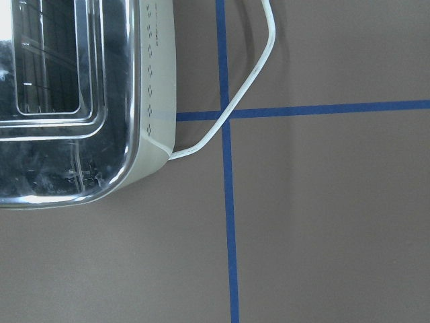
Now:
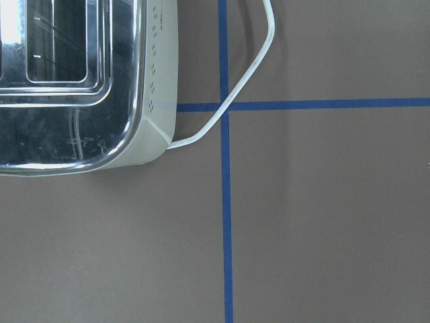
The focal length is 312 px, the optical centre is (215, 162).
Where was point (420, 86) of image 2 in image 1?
[427, 88]
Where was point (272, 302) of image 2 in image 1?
[278, 310]
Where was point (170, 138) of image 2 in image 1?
[171, 150]
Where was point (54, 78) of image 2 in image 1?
[47, 104]
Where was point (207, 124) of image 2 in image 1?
[208, 134]
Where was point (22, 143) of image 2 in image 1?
[16, 178]
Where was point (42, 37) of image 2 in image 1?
[32, 62]
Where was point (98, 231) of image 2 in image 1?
[101, 244]
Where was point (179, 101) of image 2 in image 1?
[178, 110]
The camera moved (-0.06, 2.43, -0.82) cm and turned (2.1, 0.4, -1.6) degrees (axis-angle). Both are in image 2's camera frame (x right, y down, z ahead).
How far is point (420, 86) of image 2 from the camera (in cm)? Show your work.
In image 1: (427, 88)
Lens distortion: small
Without the rotation = (427, 88) rotated by (-2.1, -0.4, 1.6) degrees = (424, 106)
Parallax in y = 106 - 86 = 20 px
Pixels from centre = 106 - 162 = -56 px
Depth = (focal length * move down - pixels from centre * move ahead) / parallax = (312 * 2.43 - (-56) * (-0.82)) / 20 = (758.16 - 45.92) / 20 = 712.24 / 20 = 35.6 cm
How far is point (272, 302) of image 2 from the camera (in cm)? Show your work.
In image 1: (278, 310)
Lens distortion: small
Without the rotation = (278, 310) rotated by (-2.1, -0.4, 1.6) degrees = (272, 326)
Parallax in y = 326 - 302 = 24 px
Pixels from centre = 326 - 162 = 164 px
Depth = (focal length * move down - pixels from centre * move ahead) / parallax = (312 * 2.43 - 164 * (-0.82)) / 24 = (758.16 - (-134.48)) / 24 = 892.64 / 24 = 37.2 cm
